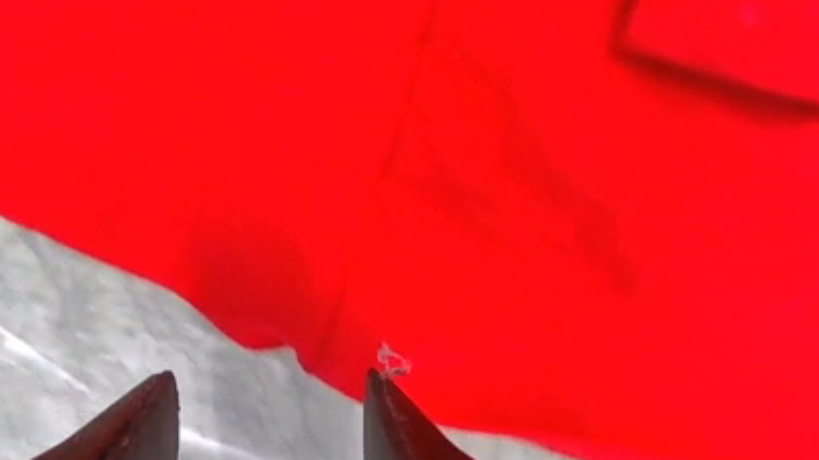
Operator: Quick one: fingertip distance to the red fabric @ (354, 72) (m)? Number only.
Robot: 0.06
